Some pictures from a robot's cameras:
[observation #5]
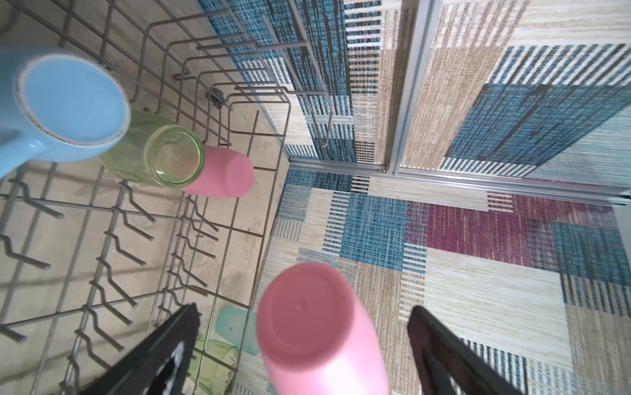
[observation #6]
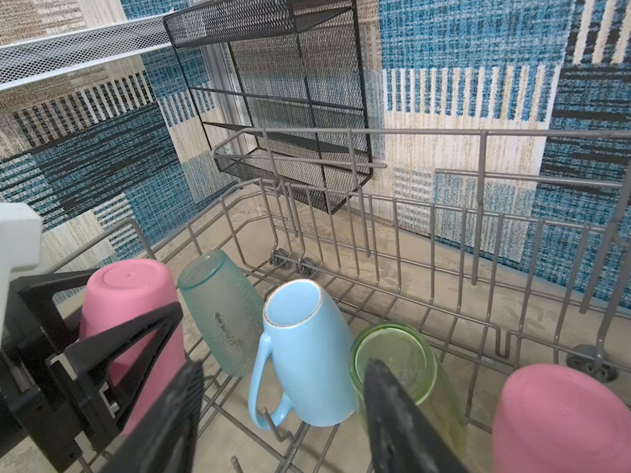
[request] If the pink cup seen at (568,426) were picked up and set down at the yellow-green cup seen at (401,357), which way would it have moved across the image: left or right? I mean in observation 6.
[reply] left
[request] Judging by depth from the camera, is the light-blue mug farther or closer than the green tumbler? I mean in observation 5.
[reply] closer
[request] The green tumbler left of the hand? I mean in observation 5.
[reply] yes
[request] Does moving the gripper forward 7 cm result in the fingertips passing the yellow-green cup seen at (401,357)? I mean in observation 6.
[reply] no
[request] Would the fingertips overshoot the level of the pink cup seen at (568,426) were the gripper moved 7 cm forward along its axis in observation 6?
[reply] yes
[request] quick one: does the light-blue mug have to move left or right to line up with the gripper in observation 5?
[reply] right
